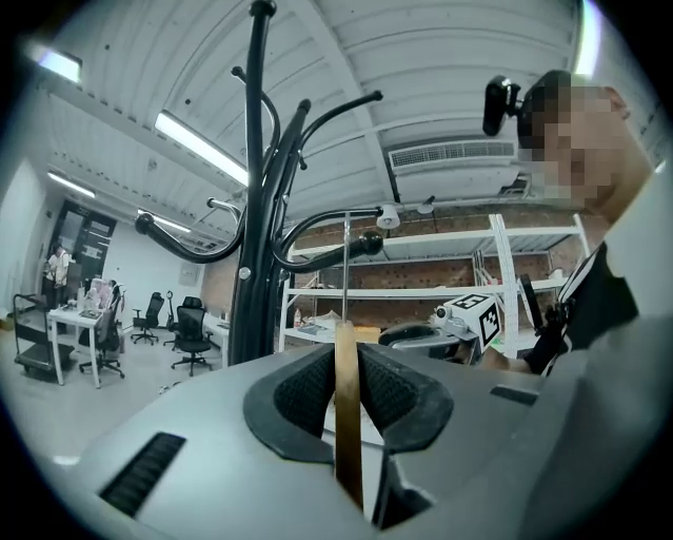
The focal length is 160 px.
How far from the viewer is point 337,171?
1766 mm

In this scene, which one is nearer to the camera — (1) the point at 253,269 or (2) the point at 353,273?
(1) the point at 253,269

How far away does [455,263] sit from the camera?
4.920 ft

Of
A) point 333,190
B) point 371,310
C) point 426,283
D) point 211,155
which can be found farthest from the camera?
point 333,190

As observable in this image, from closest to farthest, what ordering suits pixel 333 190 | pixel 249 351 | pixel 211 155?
1. pixel 249 351
2. pixel 211 155
3. pixel 333 190

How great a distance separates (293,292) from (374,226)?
135.3cm

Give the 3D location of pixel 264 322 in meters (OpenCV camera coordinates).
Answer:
(-0.073, 0.053, 0.150)

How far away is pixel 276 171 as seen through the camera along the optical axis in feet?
0.575

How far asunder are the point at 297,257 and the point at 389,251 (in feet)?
3.272

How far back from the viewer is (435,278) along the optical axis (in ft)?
5.162

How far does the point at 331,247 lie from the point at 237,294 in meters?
1.414

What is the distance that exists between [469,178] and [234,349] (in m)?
2.038

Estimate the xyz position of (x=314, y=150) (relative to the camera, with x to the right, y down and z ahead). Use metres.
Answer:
(-0.230, -1.225, 1.395)

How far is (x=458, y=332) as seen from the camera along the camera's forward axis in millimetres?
206

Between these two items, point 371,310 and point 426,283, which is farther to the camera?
point 371,310

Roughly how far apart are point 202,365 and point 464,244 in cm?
432.8

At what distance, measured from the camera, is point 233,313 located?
0.140 metres

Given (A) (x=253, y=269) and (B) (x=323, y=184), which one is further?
(B) (x=323, y=184)

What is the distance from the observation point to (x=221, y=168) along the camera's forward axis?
1.193m

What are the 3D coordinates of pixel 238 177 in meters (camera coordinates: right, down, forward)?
(-1.005, -0.942, 1.348)

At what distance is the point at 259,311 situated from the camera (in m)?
0.147

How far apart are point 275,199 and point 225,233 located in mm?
4505

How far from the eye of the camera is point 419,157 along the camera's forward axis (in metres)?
1.172
